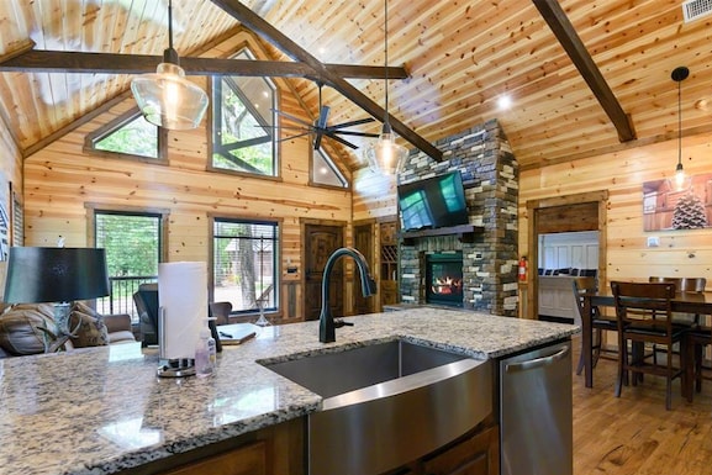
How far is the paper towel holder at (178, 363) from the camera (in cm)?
116.1
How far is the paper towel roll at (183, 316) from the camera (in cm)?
117.5
